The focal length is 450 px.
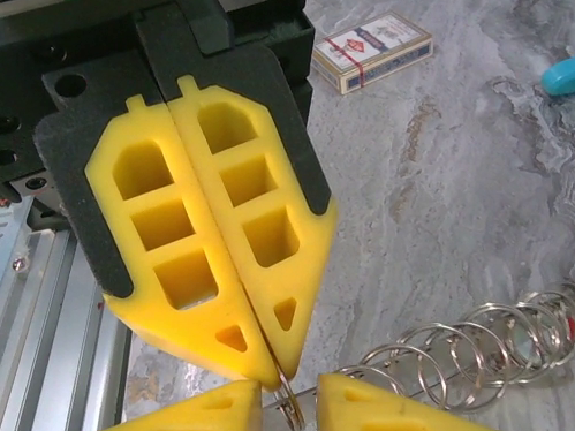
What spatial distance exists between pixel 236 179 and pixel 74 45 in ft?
0.144

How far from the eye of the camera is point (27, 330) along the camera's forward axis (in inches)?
10.80

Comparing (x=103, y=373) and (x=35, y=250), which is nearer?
(x=103, y=373)

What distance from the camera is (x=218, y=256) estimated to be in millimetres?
89

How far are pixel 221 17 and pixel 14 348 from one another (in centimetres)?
25.8

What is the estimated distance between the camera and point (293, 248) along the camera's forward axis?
9.7cm

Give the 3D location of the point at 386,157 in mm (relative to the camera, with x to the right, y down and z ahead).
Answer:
(69, -40, 315)

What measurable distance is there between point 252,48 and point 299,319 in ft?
0.192

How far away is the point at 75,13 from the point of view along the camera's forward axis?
0.306ft

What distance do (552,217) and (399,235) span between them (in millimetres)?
89

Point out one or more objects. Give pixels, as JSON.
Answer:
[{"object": "keyring wire", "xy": [292, 401]}]

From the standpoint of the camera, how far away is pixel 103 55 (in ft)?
0.323

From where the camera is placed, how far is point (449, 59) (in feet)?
1.224

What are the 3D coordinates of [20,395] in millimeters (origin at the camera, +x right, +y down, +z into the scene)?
(-150, 101, 247)

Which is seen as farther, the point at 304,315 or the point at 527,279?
the point at 527,279

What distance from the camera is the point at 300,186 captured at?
0.095 metres

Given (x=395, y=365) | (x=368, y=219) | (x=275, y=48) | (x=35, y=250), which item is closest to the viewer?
(x=275, y=48)

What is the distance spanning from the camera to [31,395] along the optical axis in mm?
246
